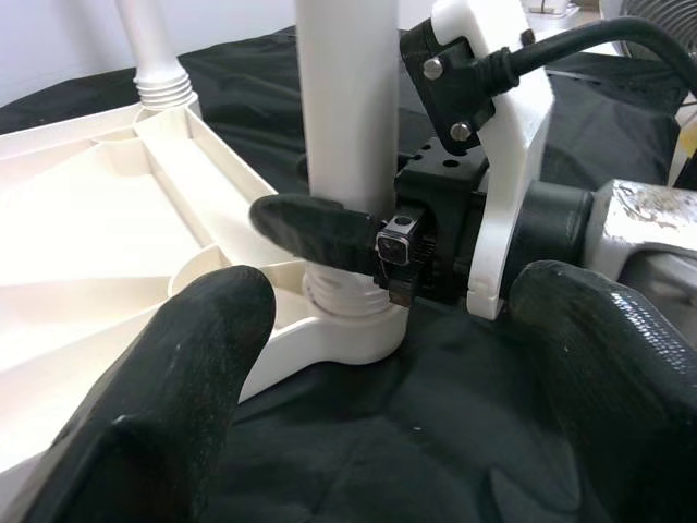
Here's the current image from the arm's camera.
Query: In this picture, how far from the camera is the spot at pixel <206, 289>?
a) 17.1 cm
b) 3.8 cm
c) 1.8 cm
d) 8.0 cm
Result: d
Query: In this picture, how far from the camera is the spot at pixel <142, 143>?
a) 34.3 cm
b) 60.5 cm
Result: a
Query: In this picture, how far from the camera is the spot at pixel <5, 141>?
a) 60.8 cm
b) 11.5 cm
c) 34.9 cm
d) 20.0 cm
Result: c
